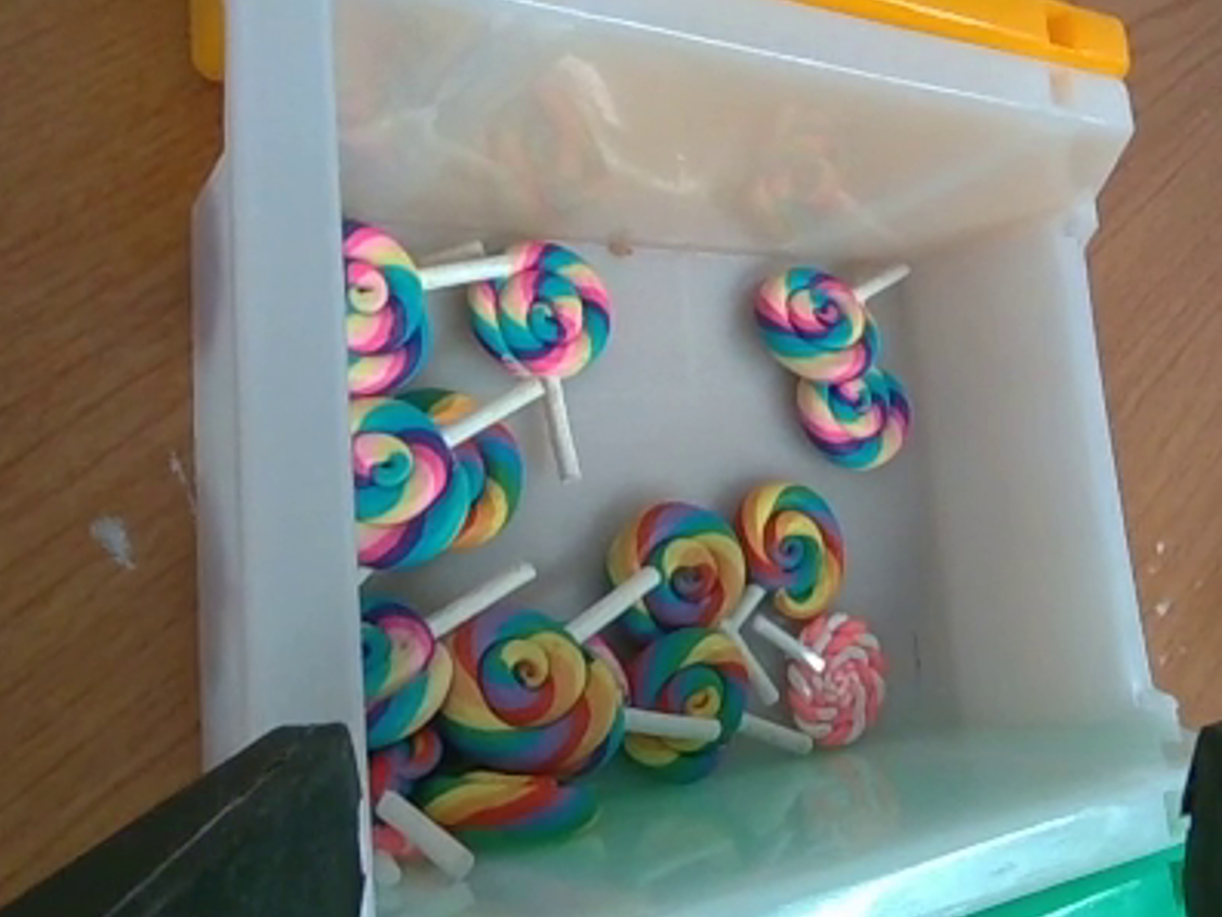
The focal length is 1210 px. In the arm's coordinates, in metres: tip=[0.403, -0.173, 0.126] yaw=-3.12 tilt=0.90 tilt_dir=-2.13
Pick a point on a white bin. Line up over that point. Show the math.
White bin: at (441, 78)
Spot straight below the gripper: (404, 766)
Gap right in the picture ≈ -0.015 m, ignoring height (the point only appears right of the landing spot because of the viewpoint)
Gap up in the picture ≈ 0.084 m
Picture right, in the arm's axes = (cos(yaw), sin(yaw)) = (cos(-3.12), sin(-3.12)) = (-1.000, -0.022)
Picture up, in the arm's axes = (-sin(yaw), cos(yaw)) = (0.022, -1.000)
Move = gap right × picture right + gap up × picture up = -0.015 × (-1.000, -0.022) + 0.084 × (0.022, -1.000) = (0.017, -0.084) m
Target = tip + move = (0.403, -0.173) + (0.017, -0.084) = (0.420, -0.257) m
Distance to move = √(0.017² + (-0.084)²) = 0.086 m
Lined up before the move (within 0.02 m)? 0.086 ≥ 0.02, so no
